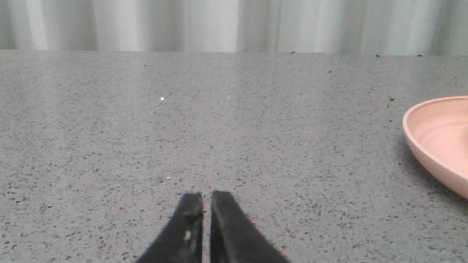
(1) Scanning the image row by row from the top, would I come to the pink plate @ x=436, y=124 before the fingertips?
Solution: Yes.
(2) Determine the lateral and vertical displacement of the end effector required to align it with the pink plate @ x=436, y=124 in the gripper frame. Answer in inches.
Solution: The gripper should go 8.1 in to the right and 2.1 in down.
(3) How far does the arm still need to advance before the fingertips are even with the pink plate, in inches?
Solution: The pink plate: 9.3 in.
